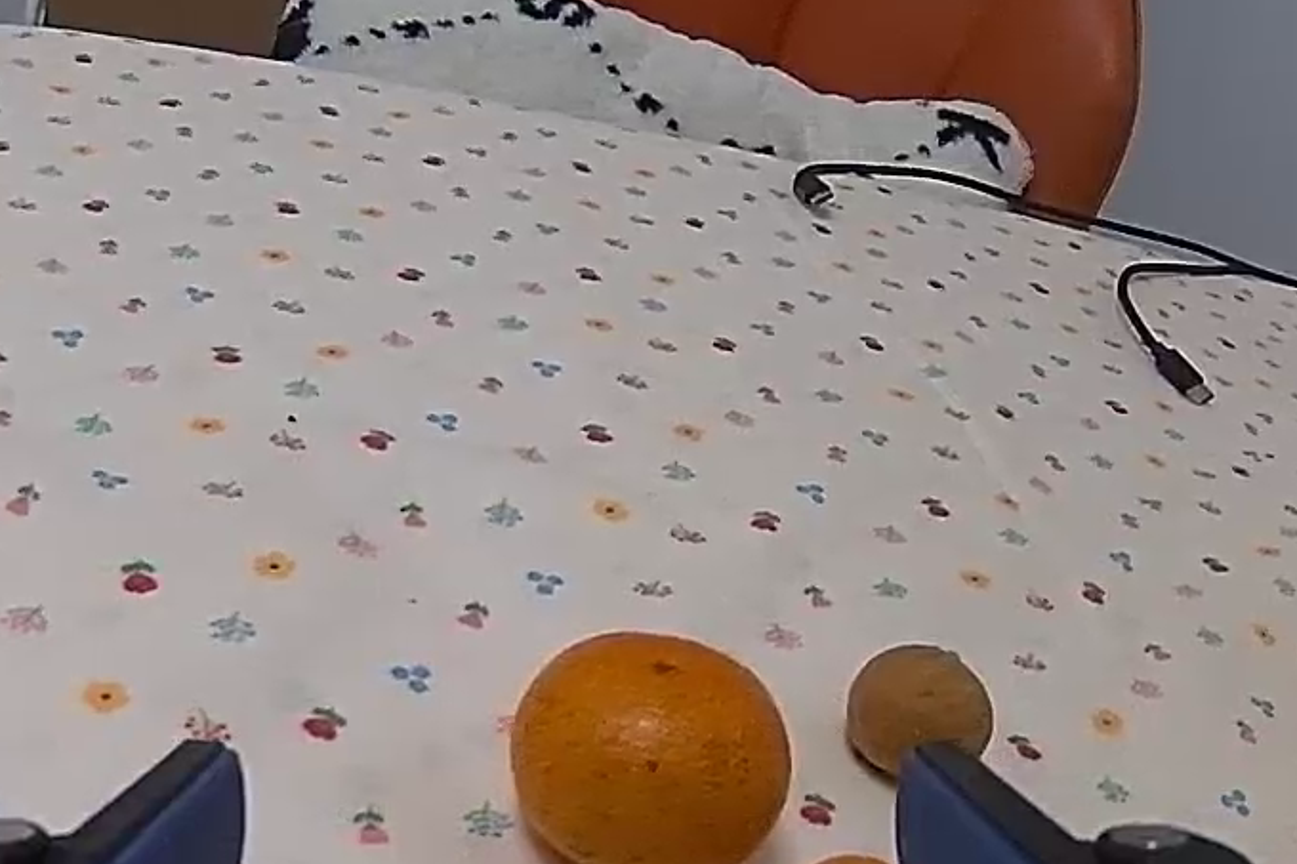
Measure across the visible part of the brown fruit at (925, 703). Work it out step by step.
Physical span ≈ 2.7 cm
Edges: (845, 735), (981, 682)
Apparent span = √((981 − 845)² + (735 − 682)²) = 146 px
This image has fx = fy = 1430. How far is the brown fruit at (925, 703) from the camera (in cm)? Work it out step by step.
Depth = focal length × physical span / apparent span = 1430 × 2.7 / 146 = 26.4 cm
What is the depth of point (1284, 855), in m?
0.27
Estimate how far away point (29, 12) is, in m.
1.53
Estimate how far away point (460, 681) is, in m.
0.25
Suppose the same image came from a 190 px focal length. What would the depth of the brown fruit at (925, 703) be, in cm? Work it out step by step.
Depth = focal length × physical span / apparent span = 190 × 2.7 / 146 = 3.5 cm
